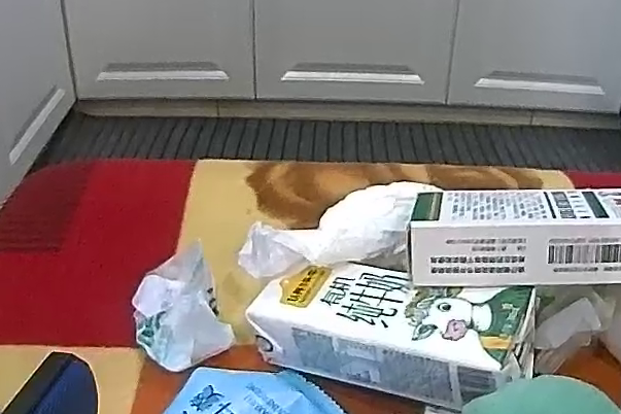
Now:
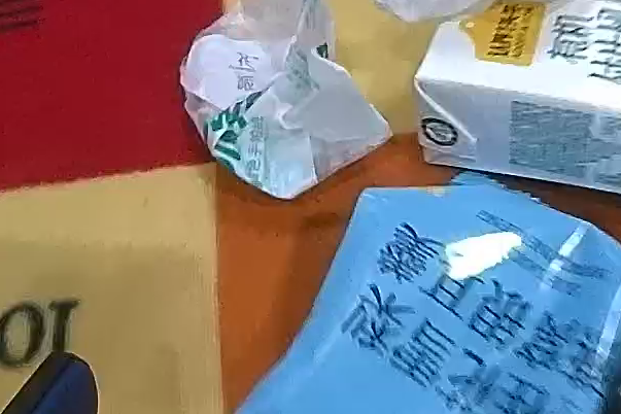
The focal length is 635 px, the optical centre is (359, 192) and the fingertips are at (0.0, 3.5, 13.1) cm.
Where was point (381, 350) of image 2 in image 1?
out of view
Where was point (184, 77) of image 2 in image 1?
[134, 298]
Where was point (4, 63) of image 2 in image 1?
[37, 271]
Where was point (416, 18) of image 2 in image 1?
[258, 276]
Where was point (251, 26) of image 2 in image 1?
[176, 272]
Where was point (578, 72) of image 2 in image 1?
[330, 312]
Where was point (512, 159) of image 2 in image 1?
[303, 362]
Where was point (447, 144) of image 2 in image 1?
[269, 351]
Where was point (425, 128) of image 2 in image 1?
[257, 341]
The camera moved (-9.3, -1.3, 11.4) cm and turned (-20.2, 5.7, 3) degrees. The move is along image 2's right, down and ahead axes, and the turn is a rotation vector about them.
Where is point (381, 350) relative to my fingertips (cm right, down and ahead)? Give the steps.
Same point in image 1: out of view, so can't triangulate
Depth by eye ≈ 12.0 cm
Right of the camera = (x − centre x) × depth ÷ focal length = (381 − 359) × 12.0 ÷ 635 = 0.4 cm
Down from the camera = (y − centre y) × depth ÷ focal length = (350 − 192) × 12.0 ÷ 635 = 3.0 cm
Offset = (right, down, depth) − fingertips = (0.4, 3.0, 12.0) − (0.0, 3.5, 13.1) = (0.4, -0.5, -1.1) cm
Between the fingers? yes
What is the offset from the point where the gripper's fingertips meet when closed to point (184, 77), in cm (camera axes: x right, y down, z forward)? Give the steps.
Same point in image 1: (134, 298)
Lens distortion: too large to triangulate
Depth by eye ≈ 17.7 cm
Right of the camera ≈ -5.1 cm
Down from the camera ≈ -3.3 cm
Offset = (right, down, depth) − fingertips = (-5.1, -3.3, 17.7) − (0.0, 3.5, 13.1) = (-5.1, -6.8, 4.6) cm
Between the fingers? no
